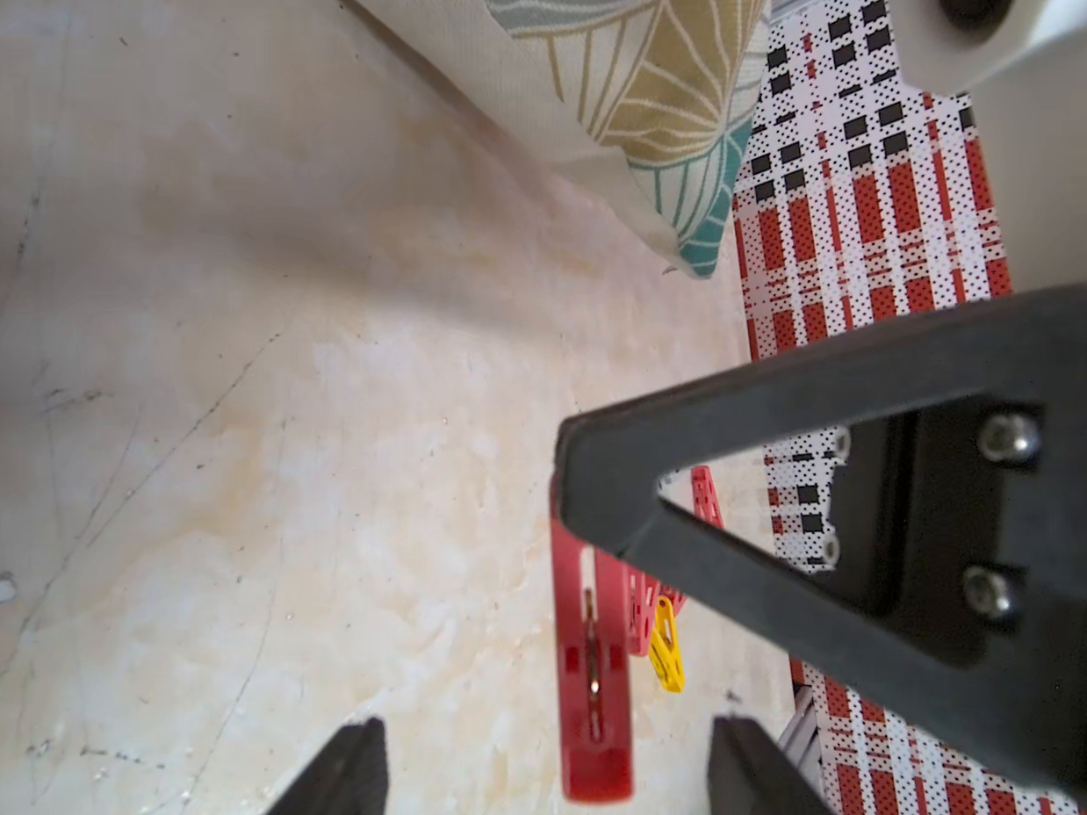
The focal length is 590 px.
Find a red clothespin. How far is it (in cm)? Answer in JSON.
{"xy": [598, 717], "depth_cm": 11.1}
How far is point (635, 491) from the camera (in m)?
0.092
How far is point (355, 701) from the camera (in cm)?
20.4
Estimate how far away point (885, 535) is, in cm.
10.8
